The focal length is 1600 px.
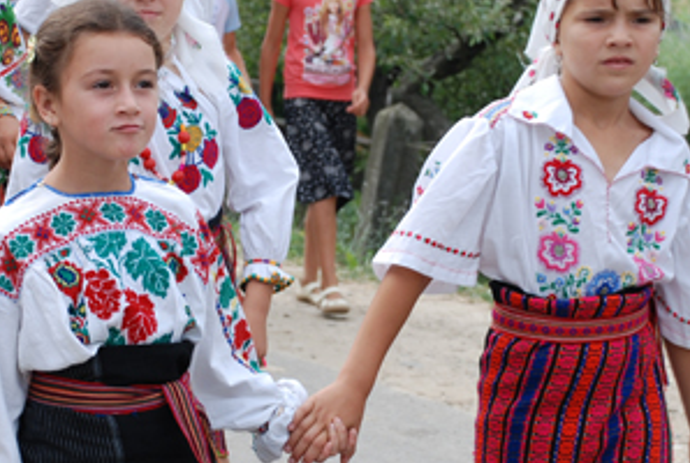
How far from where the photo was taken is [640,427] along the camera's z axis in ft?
10.6

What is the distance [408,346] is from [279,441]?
517 centimetres

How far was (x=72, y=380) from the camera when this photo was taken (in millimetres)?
2910

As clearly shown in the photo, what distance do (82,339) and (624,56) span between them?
3.93 feet

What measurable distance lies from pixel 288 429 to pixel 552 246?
0.64 meters

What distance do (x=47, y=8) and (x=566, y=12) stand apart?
1.66 metres

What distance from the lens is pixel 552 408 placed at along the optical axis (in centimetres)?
323

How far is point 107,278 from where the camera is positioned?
9.57 feet

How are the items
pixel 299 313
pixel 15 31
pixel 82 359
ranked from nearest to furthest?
1. pixel 82 359
2. pixel 15 31
3. pixel 299 313

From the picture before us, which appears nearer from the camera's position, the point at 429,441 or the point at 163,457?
the point at 163,457

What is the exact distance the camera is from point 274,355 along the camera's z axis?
799cm

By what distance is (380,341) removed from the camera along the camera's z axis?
3.28m

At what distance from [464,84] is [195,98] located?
10163 millimetres

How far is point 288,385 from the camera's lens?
10.7 ft

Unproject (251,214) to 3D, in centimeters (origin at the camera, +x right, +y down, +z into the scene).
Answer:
(-24, -4, 410)

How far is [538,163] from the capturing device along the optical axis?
10.7 feet

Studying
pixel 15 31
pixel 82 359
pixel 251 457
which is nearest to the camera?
pixel 82 359

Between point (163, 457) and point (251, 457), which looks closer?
point (163, 457)

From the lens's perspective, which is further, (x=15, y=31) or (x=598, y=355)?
(x=15, y=31)

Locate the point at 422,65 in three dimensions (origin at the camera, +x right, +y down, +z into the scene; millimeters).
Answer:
(630, -1355, 13264)

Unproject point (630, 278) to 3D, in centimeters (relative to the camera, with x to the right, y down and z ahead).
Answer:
(57, 10, 324)

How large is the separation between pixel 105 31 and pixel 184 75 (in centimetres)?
97

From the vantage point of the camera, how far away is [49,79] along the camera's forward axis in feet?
9.99
